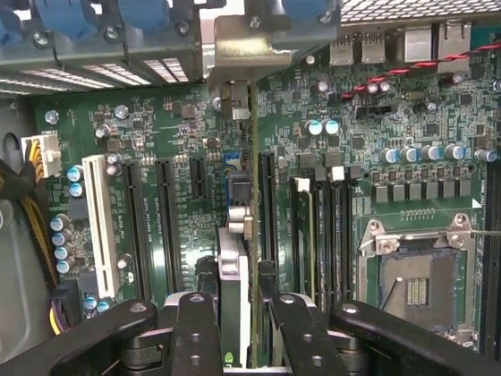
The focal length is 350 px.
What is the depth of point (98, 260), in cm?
20.9
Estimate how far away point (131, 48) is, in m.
0.101
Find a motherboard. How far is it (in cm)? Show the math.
Location: (367, 176)
Edges: (61, 163), (485, 197)
Apparent size = √((485 − 61)² + (197 − 163)²) = 425 px
True size ≈ 26.6 cm
Distance from the camera = focal length × true size ÷ apparent size = 350 × 26.6 ÷ 425 = 21.9 cm
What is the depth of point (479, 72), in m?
0.210
